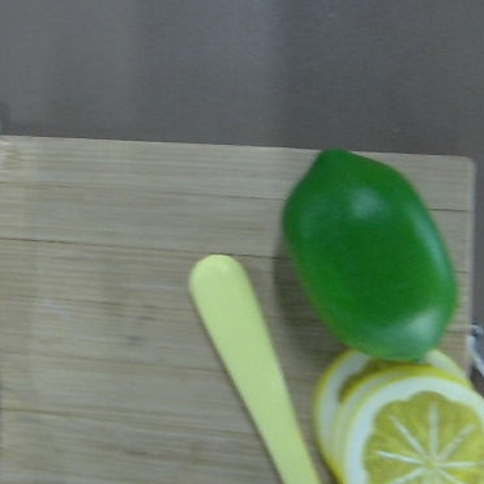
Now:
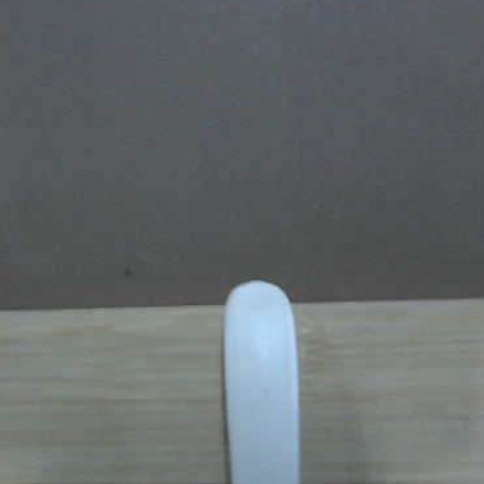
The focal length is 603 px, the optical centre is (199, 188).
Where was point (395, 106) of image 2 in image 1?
[95, 21]
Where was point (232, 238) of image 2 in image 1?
out of view
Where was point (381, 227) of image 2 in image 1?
[79, 96]
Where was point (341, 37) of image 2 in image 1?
out of view
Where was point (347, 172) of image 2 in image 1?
[62, 61]
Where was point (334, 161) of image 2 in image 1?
[55, 53]
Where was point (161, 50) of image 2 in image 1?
out of view
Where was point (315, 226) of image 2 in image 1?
[39, 93]
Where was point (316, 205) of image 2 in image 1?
[41, 80]
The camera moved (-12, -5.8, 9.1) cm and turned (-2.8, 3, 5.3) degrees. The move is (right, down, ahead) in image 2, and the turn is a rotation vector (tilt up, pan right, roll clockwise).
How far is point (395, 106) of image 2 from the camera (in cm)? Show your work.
Same point in image 1: (95, 21)
Lens distortion: small
Corrected for the turn = (95, 21) rotated by (2.8, -3, -5.3) degrees = (44, -1)
Parallax in x = 44 − 395 = -351 px
Pixels from centre = 44 − 199 = -155 px
Depth = (focal length × move right − pixels from centre × move ahead) ÷ parallax = (603 × (-12) − (-155) × 9.1) ÷ (-351) = (-7236 − (-1410.5)) ÷ (-351) = -5825.5 ÷ (-351) = 16.6 cm
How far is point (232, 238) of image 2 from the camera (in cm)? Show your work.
Same point in image 1: out of view, so can't triangulate
Depth ≈ 16.8 cm
